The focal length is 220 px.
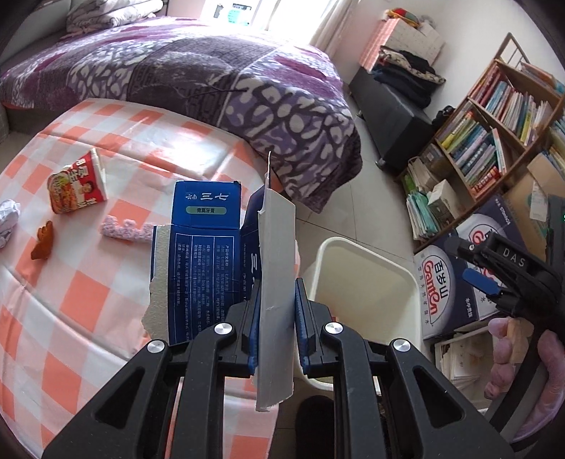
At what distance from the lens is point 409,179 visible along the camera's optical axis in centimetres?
100.7

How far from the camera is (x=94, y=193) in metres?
0.203

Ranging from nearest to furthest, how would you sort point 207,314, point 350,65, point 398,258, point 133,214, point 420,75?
point 207,314, point 133,214, point 398,258, point 420,75, point 350,65

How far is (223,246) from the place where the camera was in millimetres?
125

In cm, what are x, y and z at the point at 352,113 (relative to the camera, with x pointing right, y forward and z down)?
(58.2, 157.8, -95.7)

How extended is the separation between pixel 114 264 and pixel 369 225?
0.824 metres

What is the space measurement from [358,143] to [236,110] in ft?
0.954

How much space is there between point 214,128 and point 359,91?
1.793m

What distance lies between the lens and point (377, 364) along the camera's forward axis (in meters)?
0.061

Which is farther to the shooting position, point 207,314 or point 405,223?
point 405,223

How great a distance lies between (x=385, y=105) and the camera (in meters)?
1.115

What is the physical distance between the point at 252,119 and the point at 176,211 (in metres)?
0.353

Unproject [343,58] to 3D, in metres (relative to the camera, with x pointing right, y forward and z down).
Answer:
(0.632, 1.696, -1.754)

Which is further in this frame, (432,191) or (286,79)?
(432,191)

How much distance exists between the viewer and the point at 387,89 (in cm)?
111.8

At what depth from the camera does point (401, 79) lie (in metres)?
1.157

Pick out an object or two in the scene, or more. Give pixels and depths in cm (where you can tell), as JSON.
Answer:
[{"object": "white bin", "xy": [401, 275], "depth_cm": 36.1}, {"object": "purple blanket", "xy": [210, 74], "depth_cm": 36.2}, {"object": "orange scrap", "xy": [43, 241]}, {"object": "pink strip", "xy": [125, 228], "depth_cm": 20.9}, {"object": "red noodle packet", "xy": [77, 185]}, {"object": "crumpled white paper", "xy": [7, 220]}]

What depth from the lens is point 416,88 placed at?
46.37 inches
